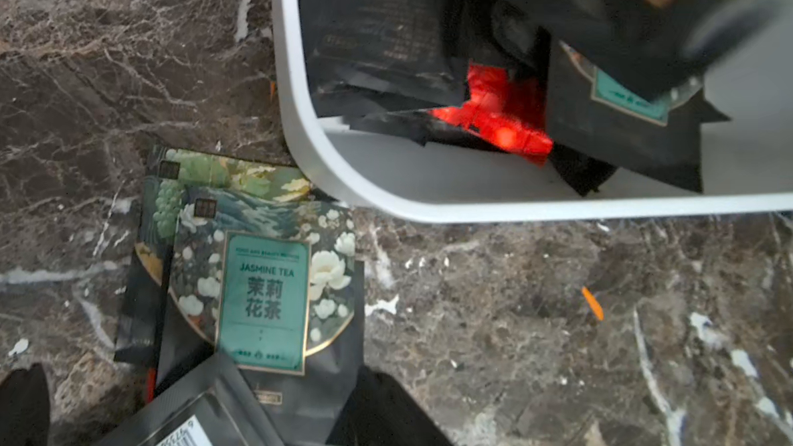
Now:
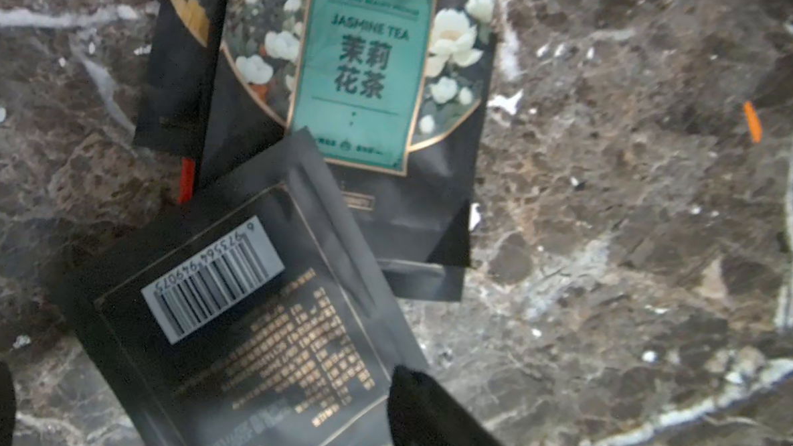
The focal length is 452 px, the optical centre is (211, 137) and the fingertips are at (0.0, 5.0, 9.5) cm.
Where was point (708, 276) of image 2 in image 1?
[590, 440]
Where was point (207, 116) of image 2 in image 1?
[161, 340]
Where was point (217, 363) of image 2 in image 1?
out of view
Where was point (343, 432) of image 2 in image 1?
out of view
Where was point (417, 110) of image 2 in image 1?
[306, 325]
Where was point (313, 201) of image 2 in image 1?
[234, 402]
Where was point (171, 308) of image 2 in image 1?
out of view
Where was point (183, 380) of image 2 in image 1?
out of view
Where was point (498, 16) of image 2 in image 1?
[369, 244]
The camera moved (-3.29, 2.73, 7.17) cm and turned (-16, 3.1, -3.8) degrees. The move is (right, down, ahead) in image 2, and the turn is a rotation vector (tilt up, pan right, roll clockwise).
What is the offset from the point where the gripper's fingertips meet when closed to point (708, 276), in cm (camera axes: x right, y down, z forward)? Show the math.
Match in image 1: (590, 440)
Lens distortion: small
Corrected for the turn = (590, 440) rotated by (16, -3.1, 3.8) degrees = (492, 294)
Disparity in x = 492 - 708 = -216 px
Pixels from centre = 492 - 211 = 281 px
Depth = (focal length × move right - pixels from centre × move ahead) / disparity = (452 × (-3.29) - 281 × 7.17) / (-216) = (-1487.08 - 2014.77) / (-216) = -3501.85 / (-216) = 16.2 cm
Right of the camera ≈ 17.9 cm
Down from the camera ≈ 4.7 cm
From the fingertips = (right, down, depth) - fingertips = (17.9, 4.7, 16.2) - (0.0, 5.0, 9.5) = (17.9, -0.3, 6.7) cm
Is that point where the fingertips would close? no
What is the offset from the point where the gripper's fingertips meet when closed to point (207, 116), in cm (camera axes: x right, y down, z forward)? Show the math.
Match in image 1: (161, 340)
Lens distortion: small, but non-square pixels can throw off triangulation
Depth ≈ 12.4 cm
Right of the camera = (x - centre x) × depth / focal length = (207 - 211) × 12.4 / 452 = -0.1 cm
Down from the camera = (y - centre y) × depth / focal length = (116 - 137) × 12.4 / 452 = -0.6 cm
From the fingertips = (right, down, depth) - fingertips = (-0.1, -0.6, 12.4) - (0.0, 5.0, 9.5) = (-0.1, -5.6, 2.9) cm
Is that point where the fingertips would close? no
